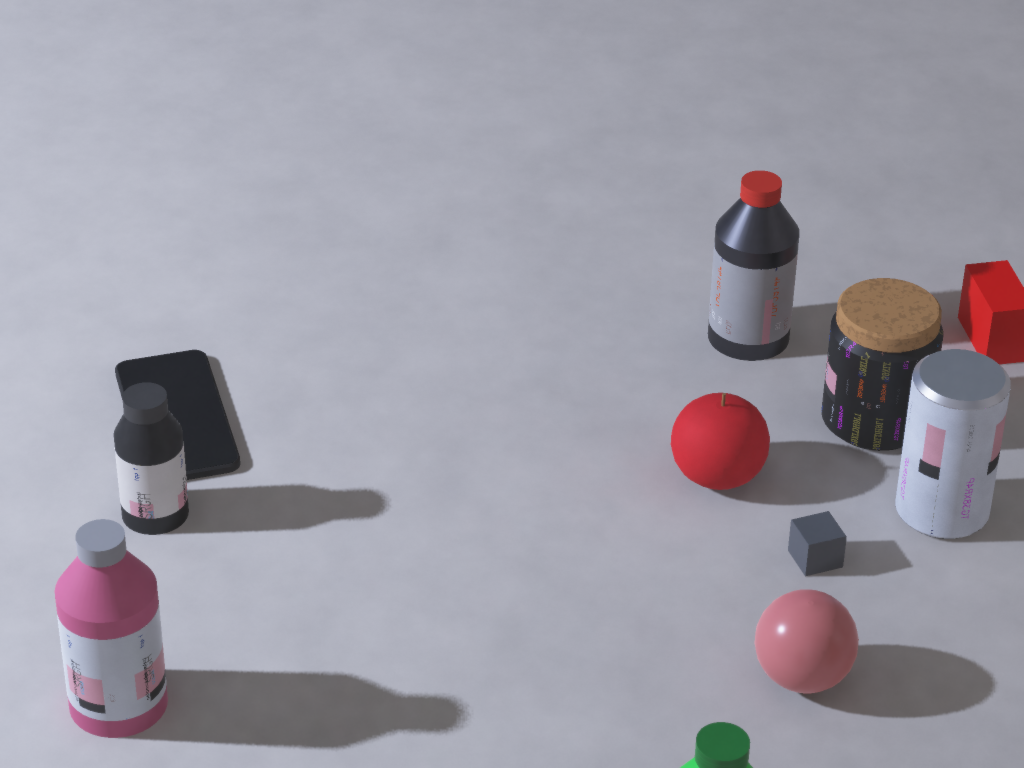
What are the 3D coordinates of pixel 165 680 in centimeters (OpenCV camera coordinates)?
(-22.1, 18.9, 166.0)

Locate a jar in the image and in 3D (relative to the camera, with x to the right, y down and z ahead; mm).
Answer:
(877, 359), at (258, -17, 1832)

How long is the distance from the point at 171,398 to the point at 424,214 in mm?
314

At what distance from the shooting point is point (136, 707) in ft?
5.371

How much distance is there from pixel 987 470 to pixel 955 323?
0.259 metres

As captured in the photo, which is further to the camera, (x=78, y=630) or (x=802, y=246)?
(x=802, y=246)

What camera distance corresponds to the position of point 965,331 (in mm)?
2004

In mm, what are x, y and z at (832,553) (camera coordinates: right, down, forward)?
(219, 116, 1773)

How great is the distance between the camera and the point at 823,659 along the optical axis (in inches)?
64.81

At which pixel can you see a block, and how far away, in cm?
(817, 543), 176.2 cm

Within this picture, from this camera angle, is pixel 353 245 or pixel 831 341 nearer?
pixel 831 341

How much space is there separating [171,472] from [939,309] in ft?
1.815

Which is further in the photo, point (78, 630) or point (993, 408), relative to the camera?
point (993, 408)

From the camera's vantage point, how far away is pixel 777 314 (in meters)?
1.950

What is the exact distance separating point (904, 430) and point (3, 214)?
2.484 feet

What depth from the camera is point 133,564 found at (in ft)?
5.249

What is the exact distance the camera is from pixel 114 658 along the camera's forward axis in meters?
1.606

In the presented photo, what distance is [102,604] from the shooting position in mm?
1586

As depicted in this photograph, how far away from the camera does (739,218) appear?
191.5cm
